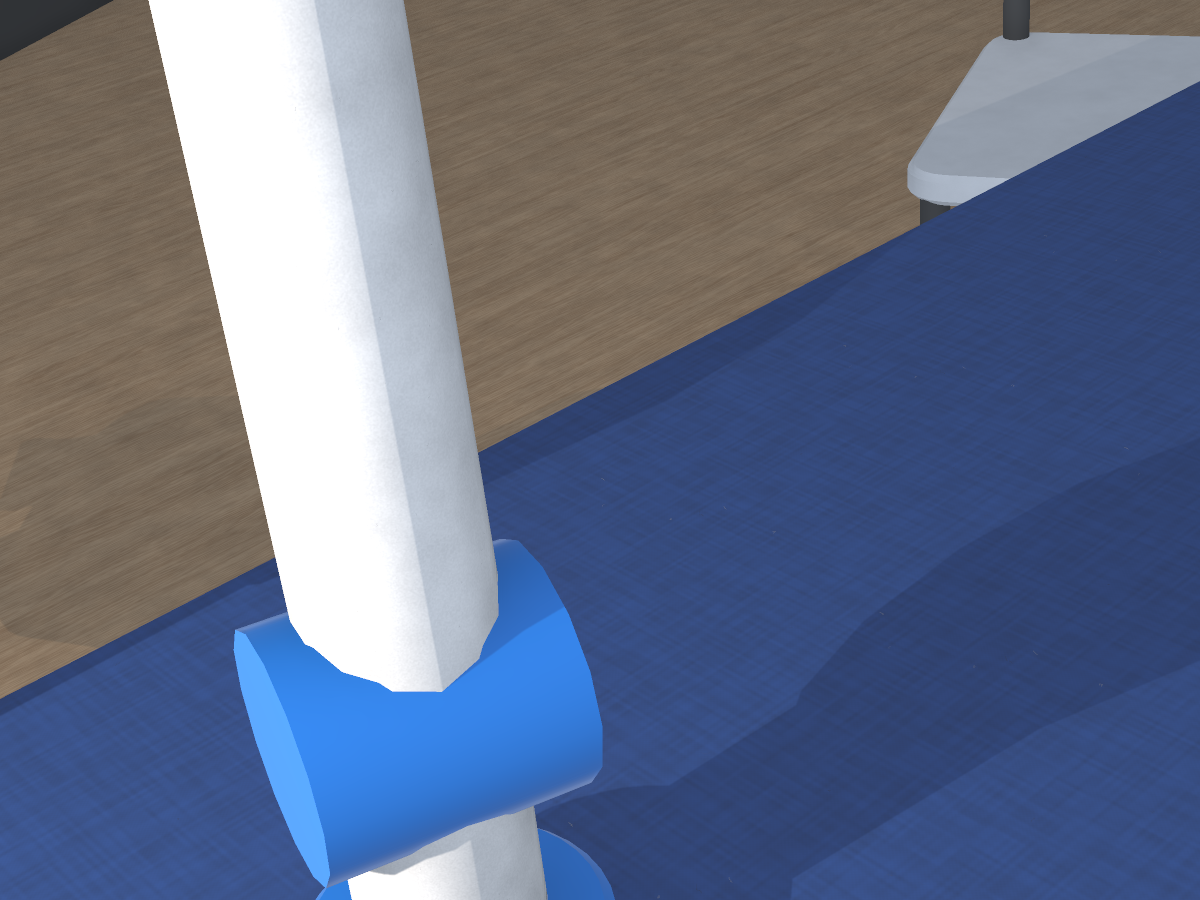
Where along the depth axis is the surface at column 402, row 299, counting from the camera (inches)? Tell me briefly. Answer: About 20.9 inches from the camera.
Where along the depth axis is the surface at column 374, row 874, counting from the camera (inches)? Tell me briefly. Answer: About 24.6 inches from the camera.
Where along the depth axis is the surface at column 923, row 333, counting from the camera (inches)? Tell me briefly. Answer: About 43.5 inches from the camera.
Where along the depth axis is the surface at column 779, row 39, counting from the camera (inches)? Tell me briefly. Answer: About 140.3 inches from the camera.
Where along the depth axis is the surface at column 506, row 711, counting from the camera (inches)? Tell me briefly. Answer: About 23.2 inches from the camera.
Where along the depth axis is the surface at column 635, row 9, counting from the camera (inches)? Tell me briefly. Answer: About 150.3 inches from the camera.
